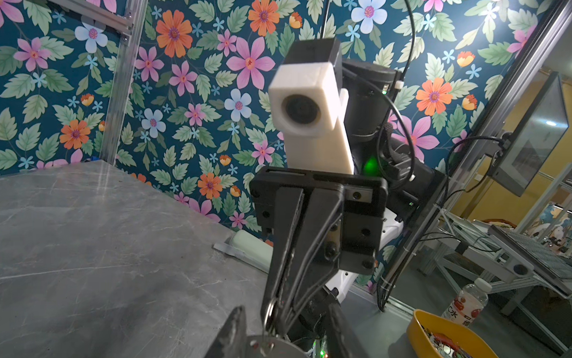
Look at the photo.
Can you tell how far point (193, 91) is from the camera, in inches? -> About 29.2 inches.
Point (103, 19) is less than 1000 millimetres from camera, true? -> Yes.
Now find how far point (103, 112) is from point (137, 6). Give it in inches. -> About 12.4 inches.
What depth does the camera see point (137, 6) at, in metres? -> About 0.693 metres.
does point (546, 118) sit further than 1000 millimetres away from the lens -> No.
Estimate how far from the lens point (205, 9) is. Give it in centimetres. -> About 68.0 centimetres.
